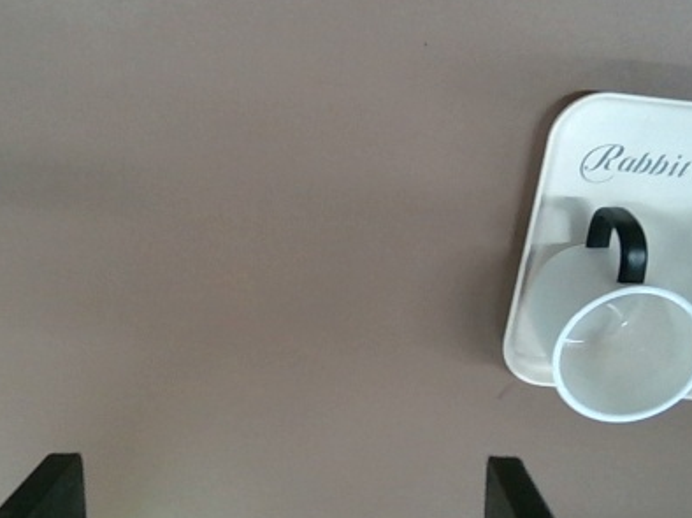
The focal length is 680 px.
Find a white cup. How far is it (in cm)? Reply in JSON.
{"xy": [624, 341], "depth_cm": 49.0}
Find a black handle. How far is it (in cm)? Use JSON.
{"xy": [612, 220], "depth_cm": 42.2}
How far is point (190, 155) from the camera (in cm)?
46.5
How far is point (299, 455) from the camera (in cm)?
55.3
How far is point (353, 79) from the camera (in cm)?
44.5
